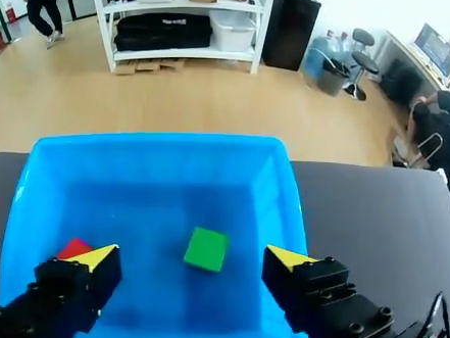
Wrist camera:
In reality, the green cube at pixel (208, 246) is 3.2 cm wide.
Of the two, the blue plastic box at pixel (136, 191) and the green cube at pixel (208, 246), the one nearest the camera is the green cube.
